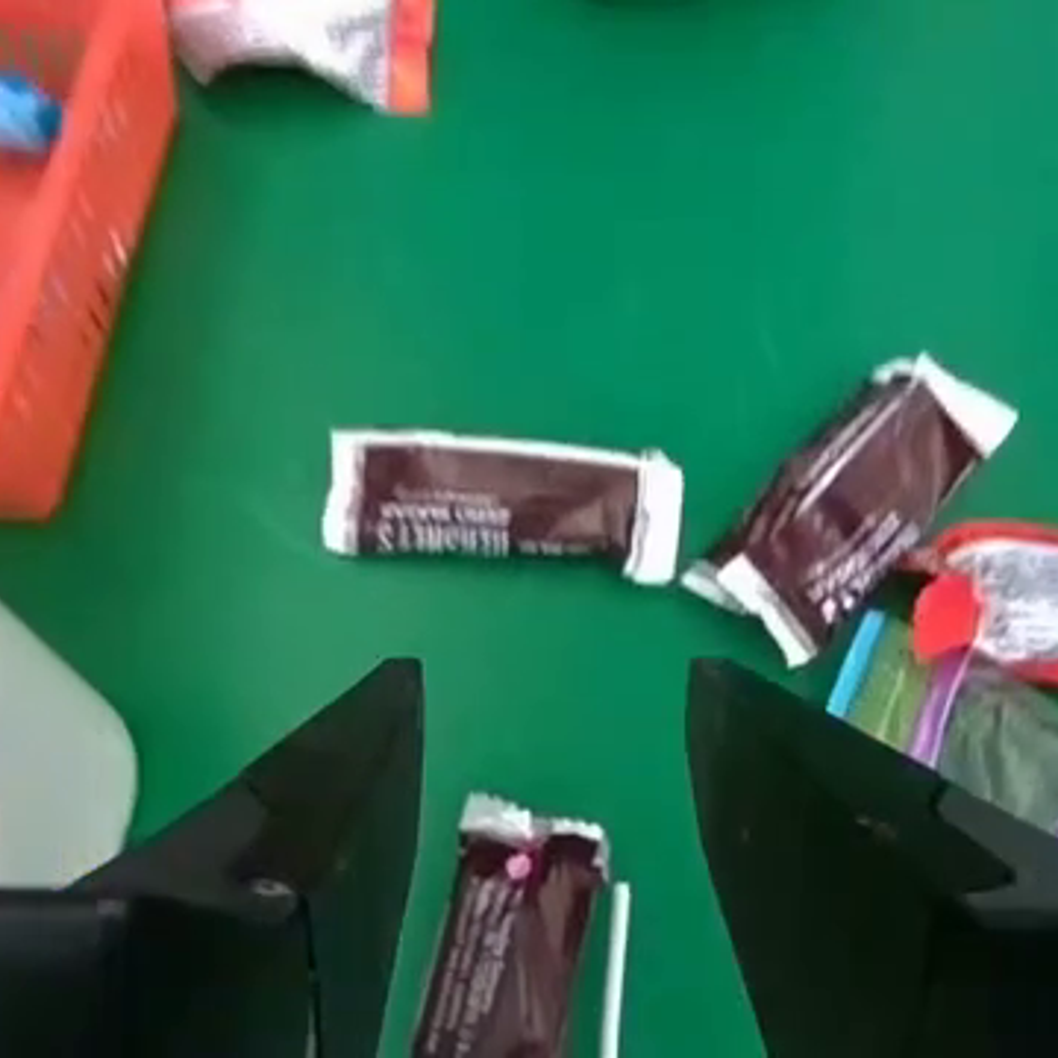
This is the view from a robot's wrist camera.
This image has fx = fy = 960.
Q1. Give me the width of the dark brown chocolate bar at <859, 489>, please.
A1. around 30 millimetres

